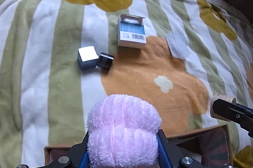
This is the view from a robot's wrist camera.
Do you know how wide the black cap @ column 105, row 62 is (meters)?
0.033 m

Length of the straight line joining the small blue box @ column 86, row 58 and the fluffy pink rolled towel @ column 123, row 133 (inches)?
9.7 in

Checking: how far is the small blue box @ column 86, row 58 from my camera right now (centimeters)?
30.1 cm

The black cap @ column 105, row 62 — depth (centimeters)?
31.9 cm

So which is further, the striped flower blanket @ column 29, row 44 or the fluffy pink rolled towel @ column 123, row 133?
the striped flower blanket

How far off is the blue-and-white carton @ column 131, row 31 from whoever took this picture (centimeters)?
33.7 cm

